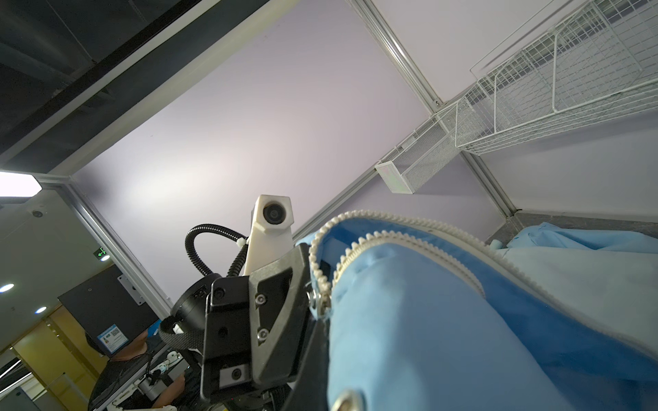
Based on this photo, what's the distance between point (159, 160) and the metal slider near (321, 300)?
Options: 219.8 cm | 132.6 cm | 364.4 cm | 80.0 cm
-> 80.0 cm
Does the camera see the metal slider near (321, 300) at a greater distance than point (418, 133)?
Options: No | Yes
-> No
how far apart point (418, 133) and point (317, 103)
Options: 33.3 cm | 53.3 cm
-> 33.3 cm
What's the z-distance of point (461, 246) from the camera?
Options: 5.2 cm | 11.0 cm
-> 11.0 cm
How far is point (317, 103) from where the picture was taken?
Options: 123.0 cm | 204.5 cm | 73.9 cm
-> 73.9 cm
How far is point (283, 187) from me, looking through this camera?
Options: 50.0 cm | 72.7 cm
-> 72.7 cm
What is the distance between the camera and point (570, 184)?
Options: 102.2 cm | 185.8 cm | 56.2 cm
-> 56.2 cm
